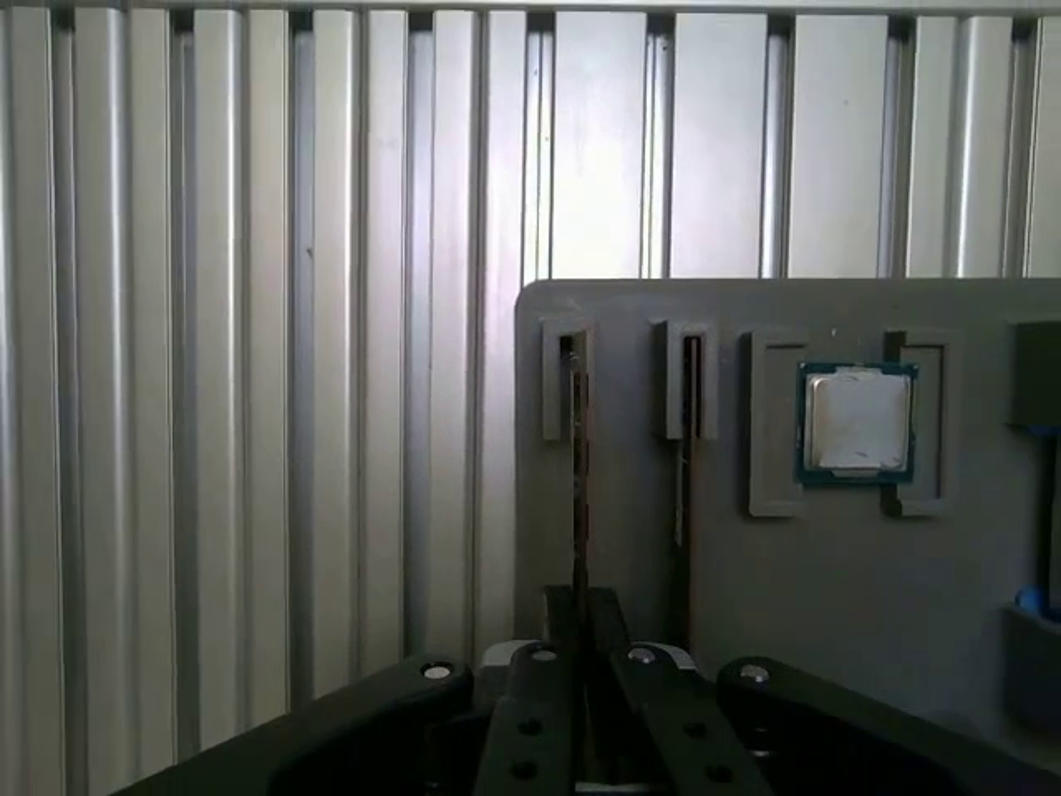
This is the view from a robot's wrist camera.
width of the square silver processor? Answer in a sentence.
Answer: The physical width of the square silver processor comes out to 3.2 cm.
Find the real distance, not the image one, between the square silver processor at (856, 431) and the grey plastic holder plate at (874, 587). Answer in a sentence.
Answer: The segment joining the square silver processor at (856, 431) and the grey plastic holder plate at (874, 587) has a length of 5.5 cm.
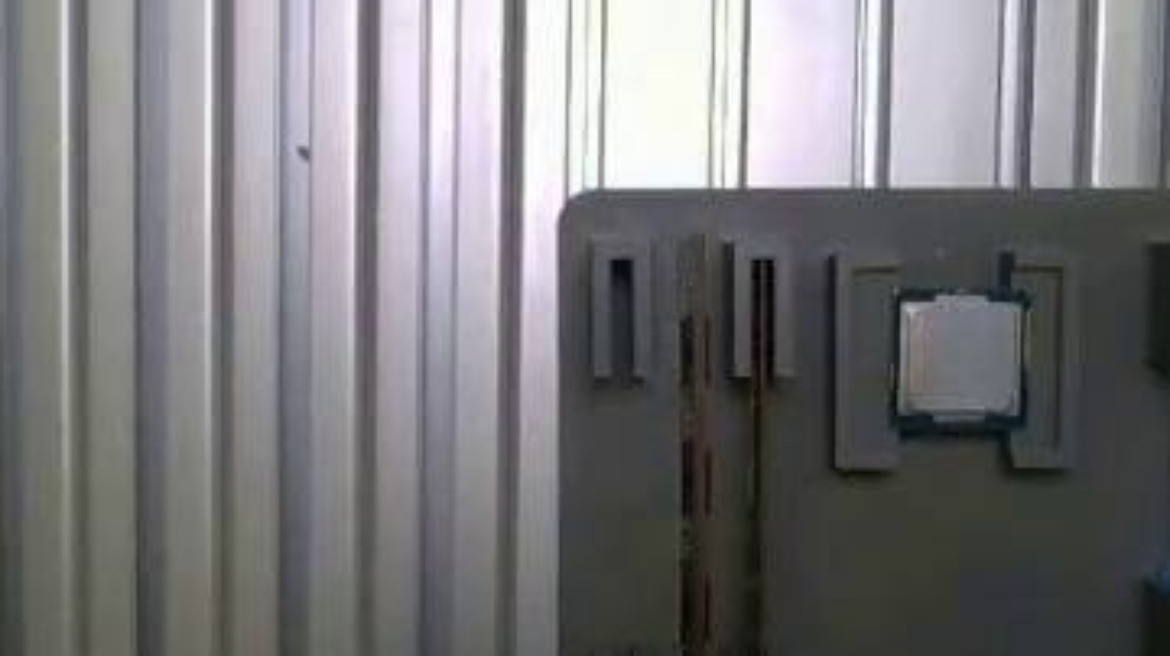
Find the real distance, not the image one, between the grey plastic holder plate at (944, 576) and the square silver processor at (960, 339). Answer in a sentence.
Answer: The segment joining the grey plastic holder plate at (944, 576) and the square silver processor at (960, 339) has a length of 6.6 cm.
